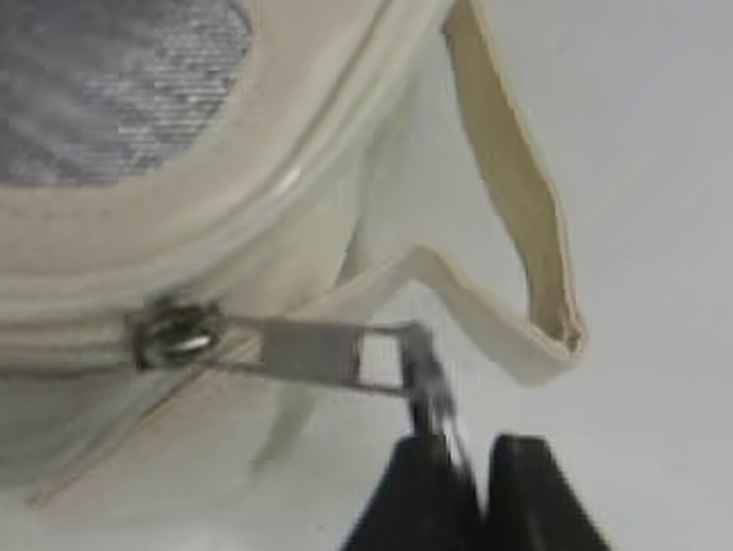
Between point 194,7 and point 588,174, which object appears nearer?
point 194,7

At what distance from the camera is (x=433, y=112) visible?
0.328 m

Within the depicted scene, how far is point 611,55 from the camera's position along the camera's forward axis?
33.5cm

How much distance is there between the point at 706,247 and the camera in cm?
31.2

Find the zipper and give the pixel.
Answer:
[185,333]

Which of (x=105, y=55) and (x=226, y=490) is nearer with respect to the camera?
(x=105, y=55)

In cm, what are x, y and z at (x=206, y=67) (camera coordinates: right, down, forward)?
(-2.3, -2.9, 15.9)

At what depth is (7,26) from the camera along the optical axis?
16.2cm

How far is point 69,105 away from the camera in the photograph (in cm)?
15.6

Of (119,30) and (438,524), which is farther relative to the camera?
(119,30)

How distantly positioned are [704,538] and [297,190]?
17.7 centimetres

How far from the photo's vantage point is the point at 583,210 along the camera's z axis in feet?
1.037

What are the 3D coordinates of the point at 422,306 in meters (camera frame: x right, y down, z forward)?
(0.015, 0.008, 0.305)

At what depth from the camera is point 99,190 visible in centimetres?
15.0

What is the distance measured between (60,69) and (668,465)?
195mm

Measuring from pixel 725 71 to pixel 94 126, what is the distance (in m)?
0.234

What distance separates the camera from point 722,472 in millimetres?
289

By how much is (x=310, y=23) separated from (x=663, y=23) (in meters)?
0.207
